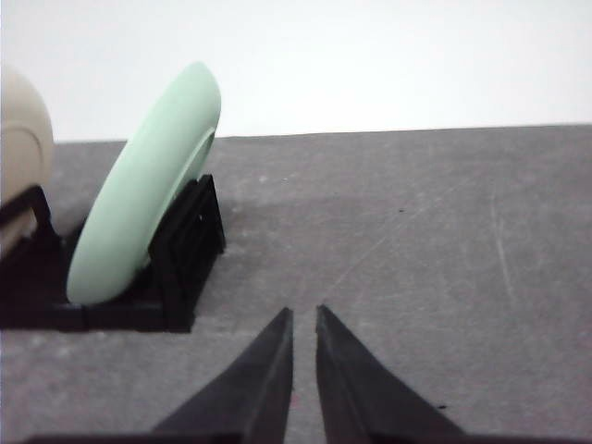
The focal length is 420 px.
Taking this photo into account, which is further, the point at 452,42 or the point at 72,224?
the point at 452,42

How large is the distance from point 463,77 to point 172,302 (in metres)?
0.564

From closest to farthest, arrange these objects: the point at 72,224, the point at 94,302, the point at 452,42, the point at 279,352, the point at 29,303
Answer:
the point at 279,352 < the point at 94,302 < the point at 29,303 < the point at 72,224 < the point at 452,42

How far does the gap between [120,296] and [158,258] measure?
0.060 metres

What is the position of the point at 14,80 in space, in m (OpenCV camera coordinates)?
(-0.235, -0.114, 0.339)

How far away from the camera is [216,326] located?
31.8 cm

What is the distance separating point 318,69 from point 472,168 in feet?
0.945

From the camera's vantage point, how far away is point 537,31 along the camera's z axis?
0.613 meters

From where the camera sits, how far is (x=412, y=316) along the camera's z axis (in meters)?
0.313

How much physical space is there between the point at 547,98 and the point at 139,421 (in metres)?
0.699

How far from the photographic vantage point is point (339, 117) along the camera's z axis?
0.699m

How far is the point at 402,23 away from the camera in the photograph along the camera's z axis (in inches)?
24.59

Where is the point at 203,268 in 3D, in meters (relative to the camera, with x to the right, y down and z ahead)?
(-0.087, 0.042, 0.364)

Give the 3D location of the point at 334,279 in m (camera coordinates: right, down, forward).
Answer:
(0.026, 0.051, 0.358)

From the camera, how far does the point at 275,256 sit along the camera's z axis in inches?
15.56

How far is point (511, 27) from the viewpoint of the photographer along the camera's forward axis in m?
0.613

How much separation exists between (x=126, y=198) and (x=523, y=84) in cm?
63.5

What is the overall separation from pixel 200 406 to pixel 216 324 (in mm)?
256

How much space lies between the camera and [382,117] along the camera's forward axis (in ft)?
2.271

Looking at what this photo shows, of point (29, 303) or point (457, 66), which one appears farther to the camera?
point (457, 66)

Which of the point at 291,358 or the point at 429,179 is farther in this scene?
the point at 429,179

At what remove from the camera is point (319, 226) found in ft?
1.445

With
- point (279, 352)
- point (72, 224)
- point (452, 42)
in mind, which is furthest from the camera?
point (452, 42)
